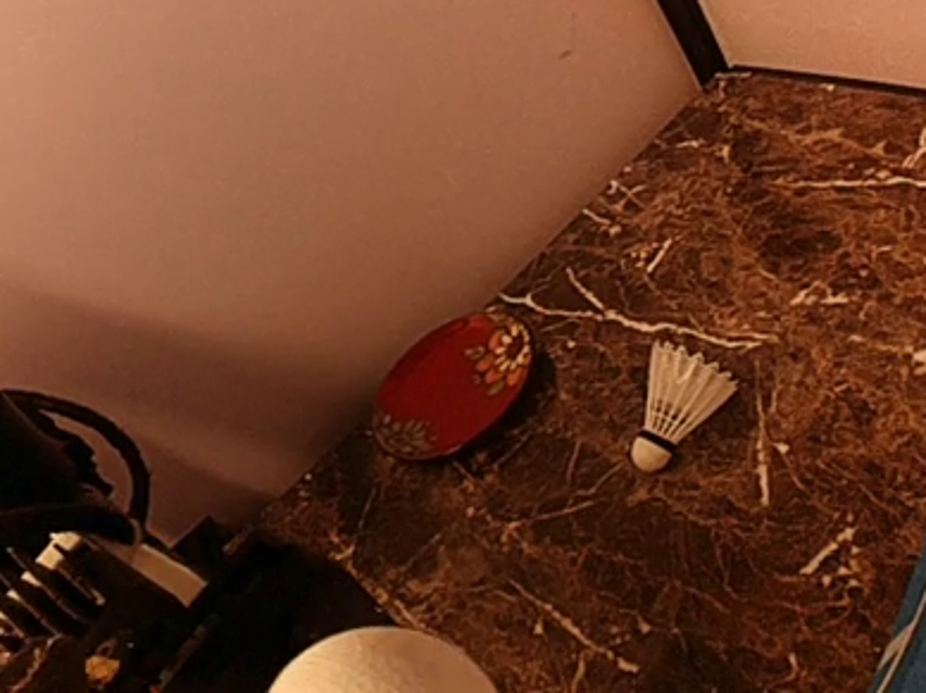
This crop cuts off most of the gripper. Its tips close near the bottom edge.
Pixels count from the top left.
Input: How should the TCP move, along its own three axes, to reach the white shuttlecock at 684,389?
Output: Right by 204 mm, then down by 190 mm, then forward by 345 mm
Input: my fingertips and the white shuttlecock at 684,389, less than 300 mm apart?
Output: No
